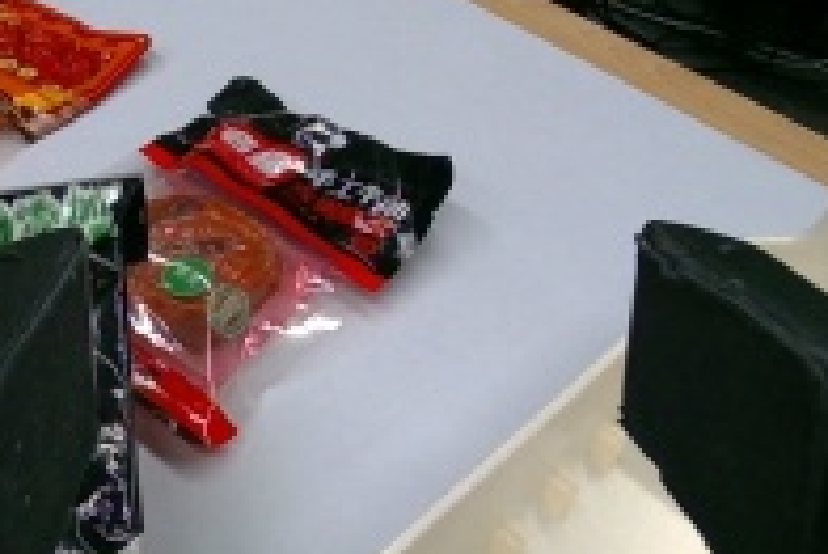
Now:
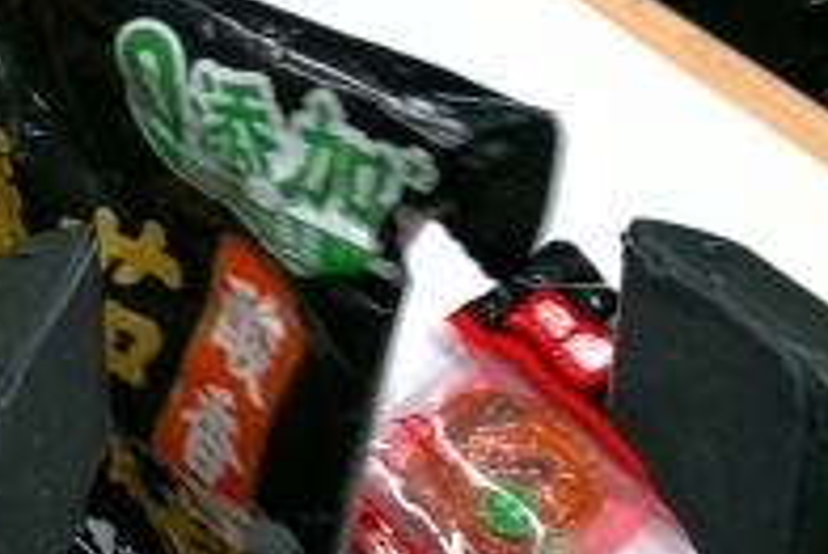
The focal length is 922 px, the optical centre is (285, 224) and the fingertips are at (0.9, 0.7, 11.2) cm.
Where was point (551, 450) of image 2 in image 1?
[226, 231]
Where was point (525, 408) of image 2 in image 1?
[204, 203]
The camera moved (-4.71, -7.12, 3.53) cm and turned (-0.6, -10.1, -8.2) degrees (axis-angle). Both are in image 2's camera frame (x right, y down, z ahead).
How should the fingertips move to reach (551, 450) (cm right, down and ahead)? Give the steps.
Same point in image 1: (226, 231)
Lens distortion: small
Corrected for the turn = (226, 231) rotated by (0.6, 10.1, 8.2) degrees = (389, 225)
Shift in y = 225 - 450 = -225 px
Pixels from centre = 225 - 224 = 1 px
Depth = (focal length * move down - pixels from centre * move ahead) / shift = (922 * (-7.12) - 1 * 3.53) / (-225) = (-6564.64 - 3.53) / (-225) = -6568.17 / (-225) = 29.2 cm
Right of the camera = (x - centre x) * depth / focal length = (551 - 285) * 29.2 / 922 = 8.4 cm
Down from the camera = (y - centre y) * depth / focal length = (450 - 224) * 29.2 / 922 = 7.2 cm
Offset = (right, down, depth) - fingertips = (8.4, 7.2, 29.2) - (0.9, 0.7, 11.2) = (7.5, 6.5, 18.0) cm
Is that point where the fingertips would close? no
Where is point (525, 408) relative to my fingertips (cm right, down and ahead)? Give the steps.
Same point in image 1: (204, 203)
Lens distortion: small
Corrected for the turn = (204, 203) rotated by (0.6, 10.1, 8.2) degrees = (371, 194)
Shift in y = 194 - 408 = -214 px
Pixels from centre = 194 - 224 = -30 px
Depth = (focal length * move down - pixels from centre * move ahead) / shift = (922 * (-7.12) - (-30) * 3.53) / (-214) = (-6564.64 - (-105.9)) / (-214) = -6458.74 / (-214) = 30.2 cm
Right of the camera = (x - centre x) * depth / focal length = (525 - 285) * 30.2 / 922 = 7.9 cm
Down from the camera = (y - centre y) * depth / focal length = (408 - 224) * 30.2 / 922 = 6.0 cm
Offset = (right, down, depth) - fingertips = (7.9, 6.0, 30.2) - (0.9, 0.7, 11.2) = (7.0, 5.3, 19.0) cm
Is that point where the fingertips would close? no
